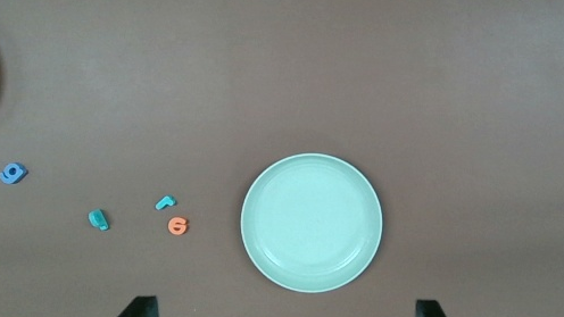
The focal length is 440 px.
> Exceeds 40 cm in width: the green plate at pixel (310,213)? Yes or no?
no
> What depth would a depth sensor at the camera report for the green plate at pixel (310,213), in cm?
63.8
